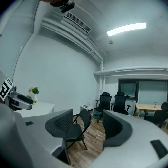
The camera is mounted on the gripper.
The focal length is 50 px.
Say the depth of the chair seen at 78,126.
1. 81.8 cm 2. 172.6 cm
1.
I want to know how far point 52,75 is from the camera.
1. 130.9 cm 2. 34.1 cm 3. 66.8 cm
1.
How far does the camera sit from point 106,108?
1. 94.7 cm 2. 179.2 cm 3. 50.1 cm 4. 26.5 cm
2.
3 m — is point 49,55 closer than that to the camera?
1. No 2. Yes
2.
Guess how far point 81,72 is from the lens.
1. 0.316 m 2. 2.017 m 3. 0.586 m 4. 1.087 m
2.
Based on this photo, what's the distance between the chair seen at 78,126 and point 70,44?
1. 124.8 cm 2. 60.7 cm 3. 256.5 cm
3.
